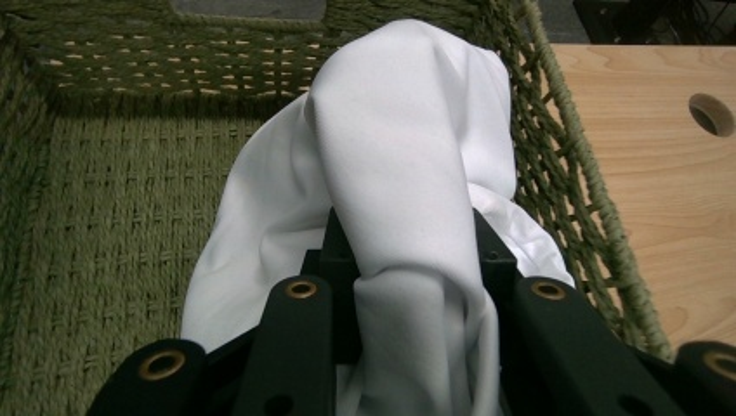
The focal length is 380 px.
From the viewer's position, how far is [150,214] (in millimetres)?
224

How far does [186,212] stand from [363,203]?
188 mm

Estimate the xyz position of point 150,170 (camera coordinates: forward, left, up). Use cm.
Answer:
(23.3, 13.6, 2.3)

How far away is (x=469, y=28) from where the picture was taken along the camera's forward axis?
0.735ft

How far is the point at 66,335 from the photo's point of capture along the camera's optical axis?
19.4 cm

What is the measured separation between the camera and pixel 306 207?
11.0 centimetres

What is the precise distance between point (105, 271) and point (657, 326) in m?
0.26

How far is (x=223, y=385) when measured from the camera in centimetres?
6.5

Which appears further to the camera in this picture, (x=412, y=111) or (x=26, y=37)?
(x=26, y=37)

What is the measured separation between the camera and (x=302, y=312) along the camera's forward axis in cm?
6.6

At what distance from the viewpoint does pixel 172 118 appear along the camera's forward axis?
0.25 meters

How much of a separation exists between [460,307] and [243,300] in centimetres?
5.9

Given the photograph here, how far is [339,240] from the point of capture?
3.42 inches

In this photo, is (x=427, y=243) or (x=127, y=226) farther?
(x=127, y=226)

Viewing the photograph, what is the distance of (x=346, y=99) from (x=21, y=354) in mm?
223

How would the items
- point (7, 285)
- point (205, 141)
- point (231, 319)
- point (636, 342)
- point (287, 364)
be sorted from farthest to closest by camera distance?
point (205, 141)
point (7, 285)
point (636, 342)
point (231, 319)
point (287, 364)

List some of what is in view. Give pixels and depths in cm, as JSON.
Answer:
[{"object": "crumpled white fabric cloth", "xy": [408, 174], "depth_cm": 7.6}, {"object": "olive-green rectangular wicker basket", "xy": [105, 217], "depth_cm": 21.9}]

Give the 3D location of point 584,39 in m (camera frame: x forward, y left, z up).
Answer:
(1.314, -0.760, 0.597)
